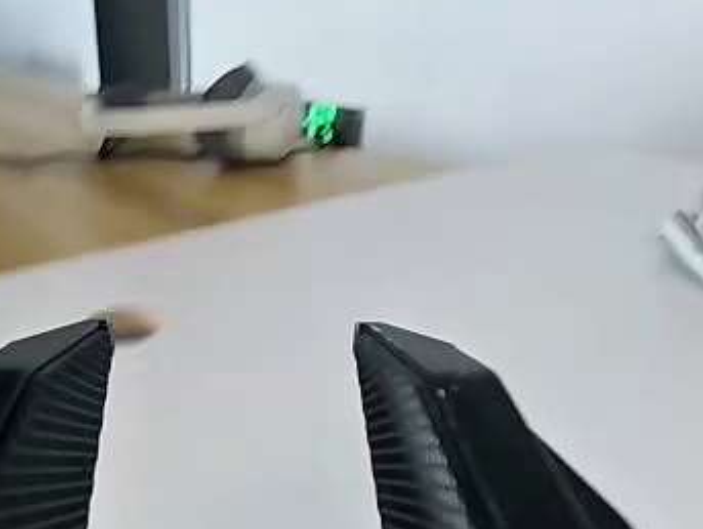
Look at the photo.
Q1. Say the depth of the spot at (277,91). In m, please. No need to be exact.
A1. roughly 0.77 metres

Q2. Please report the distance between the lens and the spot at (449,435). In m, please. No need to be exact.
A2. roughly 0.06 metres

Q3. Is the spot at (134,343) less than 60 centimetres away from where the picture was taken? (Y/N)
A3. Y

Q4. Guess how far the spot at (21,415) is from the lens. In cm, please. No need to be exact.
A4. roughly 6 centimetres

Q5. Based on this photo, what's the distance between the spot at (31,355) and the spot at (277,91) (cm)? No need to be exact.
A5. roughly 74 centimetres

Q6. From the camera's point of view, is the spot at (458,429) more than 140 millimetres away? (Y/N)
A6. N

